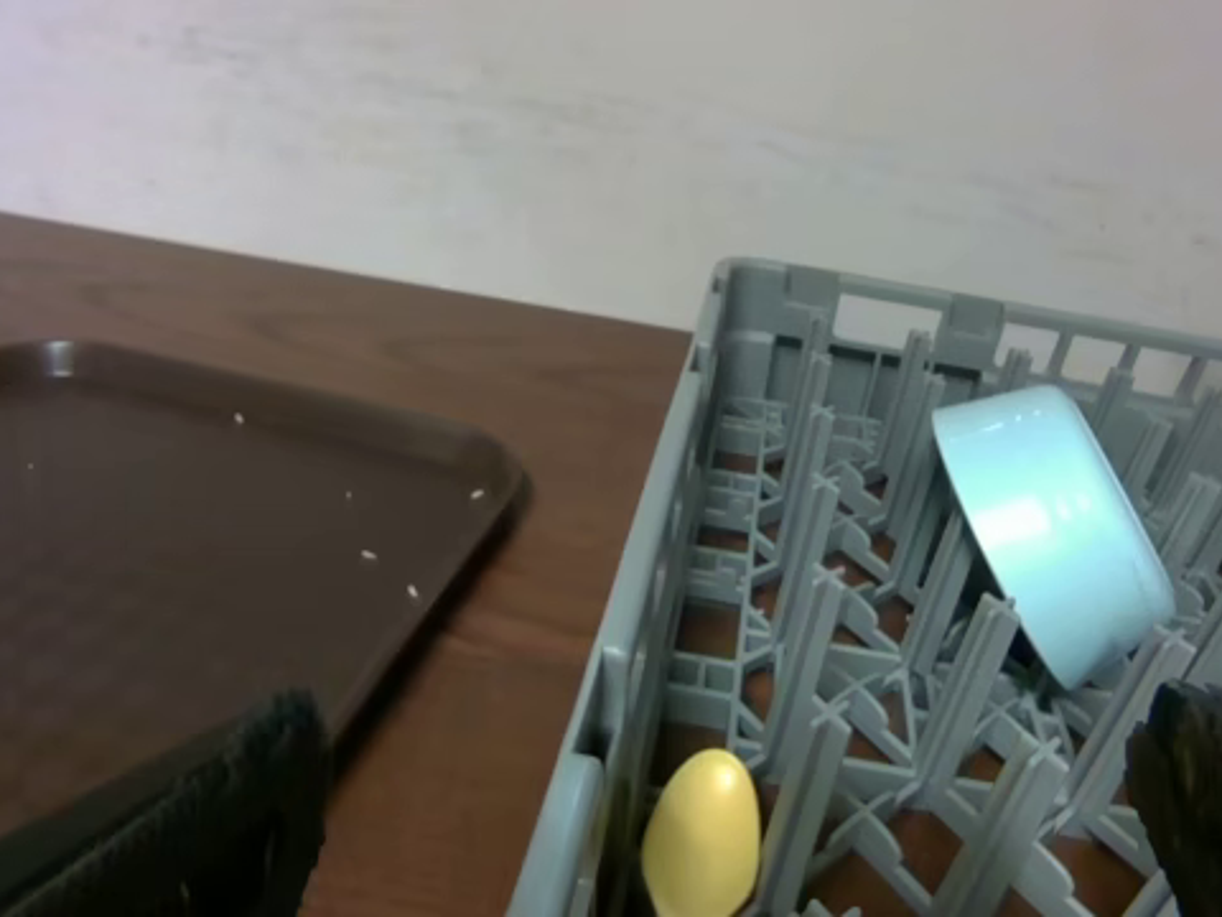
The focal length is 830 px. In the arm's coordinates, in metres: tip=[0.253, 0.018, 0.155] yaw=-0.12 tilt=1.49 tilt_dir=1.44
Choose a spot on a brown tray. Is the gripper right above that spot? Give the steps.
Brown tray: at (156, 497)
Where the gripper would land: below the image
Error right in the image ≈ -0.238 m
Error up in the image ≈ 0.242 m
Image right, in the arm's axes = (cos(yaw), sin(yaw)) = (cos(-0.12), sin(-0.12)) = (0.993, -0.120)
Image up, in the arm's axes = (-sin(yaw), cos(yaw)) = (0.120, 0.993)
Move = error right * image right + error up * image up = -0.238 * (0.993, -0.120) + 0.242 * (0.120, 0.993) = (-0.207, 0.269) m
New position = tip + move = (0.253, 0.018) + (-0.207, 0.269) = (0.046, 0.287) m
Distance to move = sqrt((-0.207)^2 + 0.269^2) = 0.339 m
Lined up (within 0.02 m)? 0.339 >= 0.02, so no
